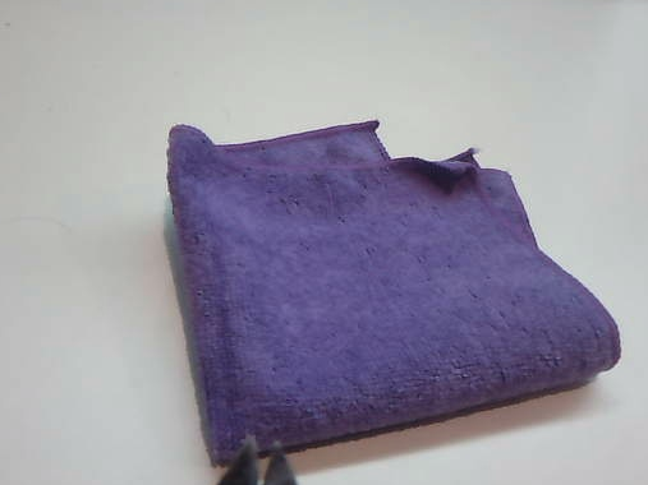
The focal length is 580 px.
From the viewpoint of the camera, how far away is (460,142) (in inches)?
13.76

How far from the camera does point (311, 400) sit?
0.19 m

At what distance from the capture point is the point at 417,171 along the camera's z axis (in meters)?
0.29

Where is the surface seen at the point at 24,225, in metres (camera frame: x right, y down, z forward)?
(-0.132, -0.008, 0.256)

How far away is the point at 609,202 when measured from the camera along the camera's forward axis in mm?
323

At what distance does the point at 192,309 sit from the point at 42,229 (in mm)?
95

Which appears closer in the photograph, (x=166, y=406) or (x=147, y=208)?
(x=166, y=406)

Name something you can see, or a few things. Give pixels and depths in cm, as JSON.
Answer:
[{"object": "folded purple microfiber cloth", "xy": [384, 287], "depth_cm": 23.7}]

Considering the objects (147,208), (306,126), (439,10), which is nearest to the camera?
(147,208)

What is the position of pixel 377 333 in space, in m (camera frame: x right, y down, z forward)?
(0.020, 0.034, 0.215)

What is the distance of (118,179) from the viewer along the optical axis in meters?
0.29

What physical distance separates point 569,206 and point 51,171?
0.27 meters

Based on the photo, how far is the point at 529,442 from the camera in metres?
0.21

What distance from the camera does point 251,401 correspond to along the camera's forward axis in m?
0.19

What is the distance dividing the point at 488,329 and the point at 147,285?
5.42 inches

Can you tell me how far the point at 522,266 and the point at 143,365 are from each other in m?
0.16

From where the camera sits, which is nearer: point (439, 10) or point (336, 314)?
point (336, 314)

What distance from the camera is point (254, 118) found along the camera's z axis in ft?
1.12
